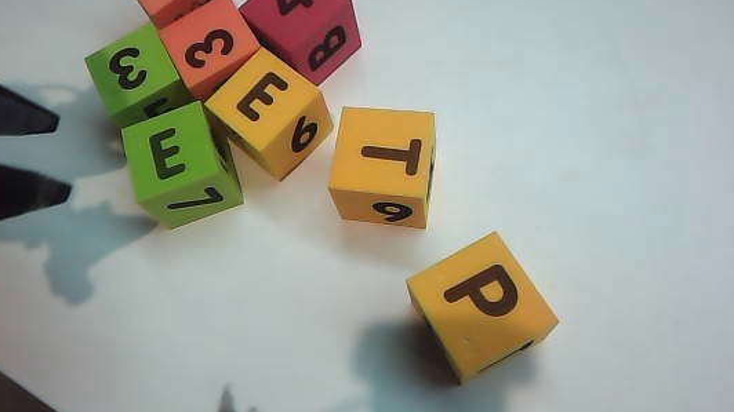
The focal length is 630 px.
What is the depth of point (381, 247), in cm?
36.5
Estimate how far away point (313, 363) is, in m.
0.349
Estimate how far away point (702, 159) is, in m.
0.345
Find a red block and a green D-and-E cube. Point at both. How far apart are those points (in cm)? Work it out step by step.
Red block: at (300, 14), depth ≈ 37.6 cm
Green D-and-E cube: at (184, 172), depth ≈ 35.5 cm
Difference across the image ≈ 11.6 cm
Depth difference = 37.6 - 35.5 = 2.1 cm
Straight-line distance = √(difference across the image² + depth difference²) = √(11.6² + 2.1²) = 11.8 cm
